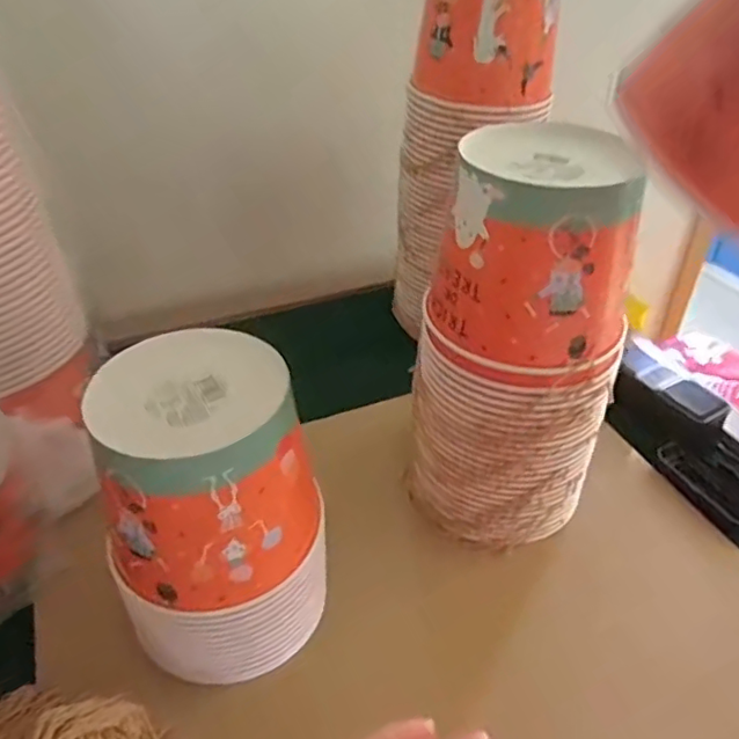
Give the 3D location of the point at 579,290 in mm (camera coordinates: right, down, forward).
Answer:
(144, -54, 444)

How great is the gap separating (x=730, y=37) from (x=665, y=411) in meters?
0.506

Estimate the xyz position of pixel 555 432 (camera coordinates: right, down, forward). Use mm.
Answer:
(145, 49, 504)

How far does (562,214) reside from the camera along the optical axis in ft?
1.363

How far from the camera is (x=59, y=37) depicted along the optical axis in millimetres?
783

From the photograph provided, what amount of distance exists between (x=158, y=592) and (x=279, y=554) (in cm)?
8.4

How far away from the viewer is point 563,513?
590 millimetres

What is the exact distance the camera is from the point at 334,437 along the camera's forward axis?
25.99 inches

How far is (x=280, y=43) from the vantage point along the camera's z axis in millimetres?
858

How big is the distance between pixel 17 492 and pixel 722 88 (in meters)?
0.598

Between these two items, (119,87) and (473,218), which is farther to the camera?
(119,87)

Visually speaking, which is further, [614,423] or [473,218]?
[614,423]

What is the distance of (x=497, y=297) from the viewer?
452 mm

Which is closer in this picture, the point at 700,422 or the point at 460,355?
the point at 460,355

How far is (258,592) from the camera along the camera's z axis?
0.442 meters

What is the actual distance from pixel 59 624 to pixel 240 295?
0.519 metres

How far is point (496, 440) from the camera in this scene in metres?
0.525

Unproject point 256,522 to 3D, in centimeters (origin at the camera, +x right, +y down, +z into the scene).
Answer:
(-7.2, 9.8, 41.4)

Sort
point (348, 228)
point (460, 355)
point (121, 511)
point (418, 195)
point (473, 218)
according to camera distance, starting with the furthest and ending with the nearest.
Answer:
point (348, 228) → point (418, 195) → point (460, 355) → point (473, 218) → point (121, 511)

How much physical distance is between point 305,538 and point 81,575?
278 millimetres

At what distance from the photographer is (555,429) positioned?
0.501 metres

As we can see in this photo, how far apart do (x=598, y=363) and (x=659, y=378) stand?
297 mm

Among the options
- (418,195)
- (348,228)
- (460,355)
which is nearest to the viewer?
(460,355)
